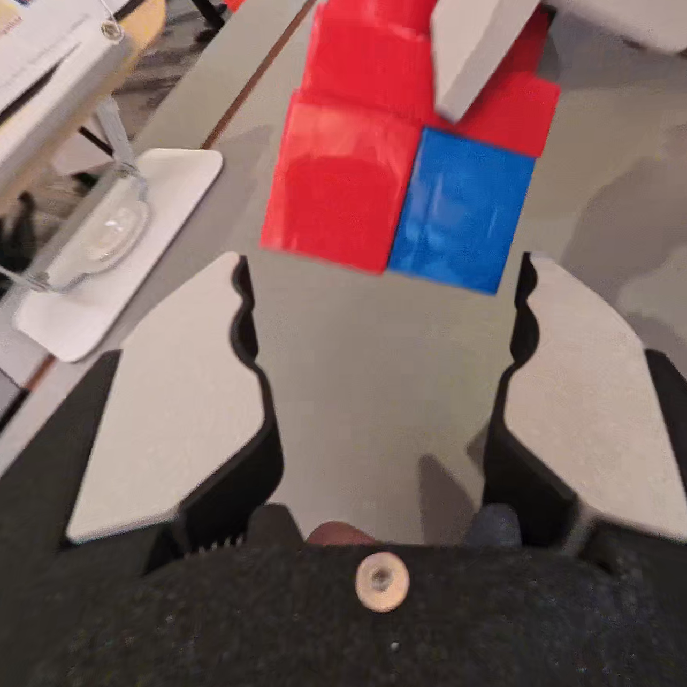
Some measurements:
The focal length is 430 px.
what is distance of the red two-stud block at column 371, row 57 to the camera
~90 millimeters
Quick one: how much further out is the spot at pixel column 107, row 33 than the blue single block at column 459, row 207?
~180 millimeters
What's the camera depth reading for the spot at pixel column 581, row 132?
~219 millimeters
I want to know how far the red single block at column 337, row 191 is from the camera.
~101 millimeters
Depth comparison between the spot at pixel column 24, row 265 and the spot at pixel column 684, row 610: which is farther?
the spot at pixel column 24, row 265
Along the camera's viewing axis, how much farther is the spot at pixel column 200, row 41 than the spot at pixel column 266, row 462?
~2614 millimeters
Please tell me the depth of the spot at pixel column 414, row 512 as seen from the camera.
~197 millimeters
